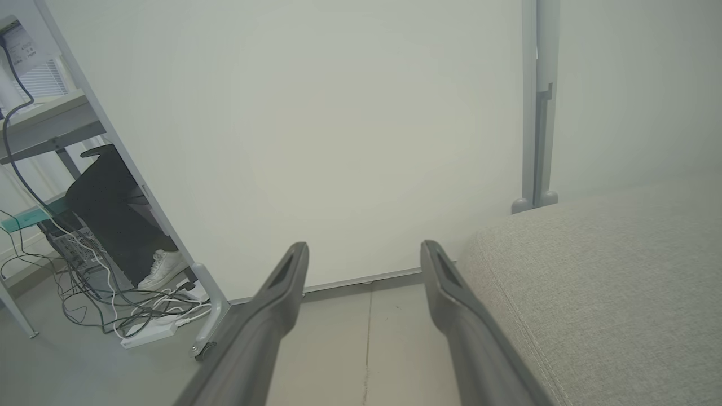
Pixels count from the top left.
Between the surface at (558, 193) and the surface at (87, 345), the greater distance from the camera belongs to the surface at (87, 345).
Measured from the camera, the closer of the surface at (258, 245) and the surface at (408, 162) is the surface at (408, 162).
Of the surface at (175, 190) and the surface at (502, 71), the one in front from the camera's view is the surface at (502, 71).
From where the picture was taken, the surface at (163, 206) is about 0.78 metres away.
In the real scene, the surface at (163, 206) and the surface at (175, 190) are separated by 0.07 metres, point to point.
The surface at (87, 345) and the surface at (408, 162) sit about 1.42 metres from each other.
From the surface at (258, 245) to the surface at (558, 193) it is 0.86 metres.
